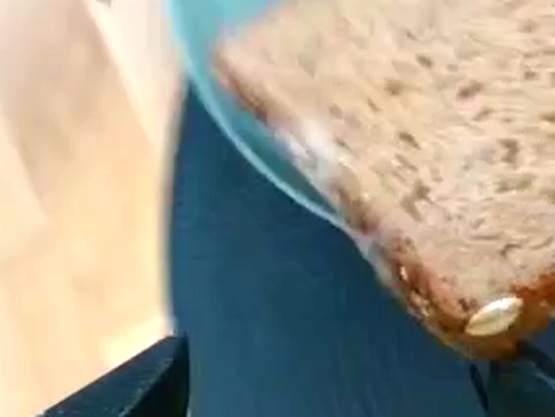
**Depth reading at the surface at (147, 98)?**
20 centimeters

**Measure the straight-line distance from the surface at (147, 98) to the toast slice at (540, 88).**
13 centimeters

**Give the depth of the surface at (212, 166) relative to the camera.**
19 centimeters

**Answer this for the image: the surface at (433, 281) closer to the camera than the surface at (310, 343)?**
yes

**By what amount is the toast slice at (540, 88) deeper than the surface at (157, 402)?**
3 centimeters

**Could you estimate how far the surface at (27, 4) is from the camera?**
22 centimeters

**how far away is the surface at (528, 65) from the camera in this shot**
12 centimeters

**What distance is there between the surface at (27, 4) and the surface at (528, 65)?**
18 centimeters

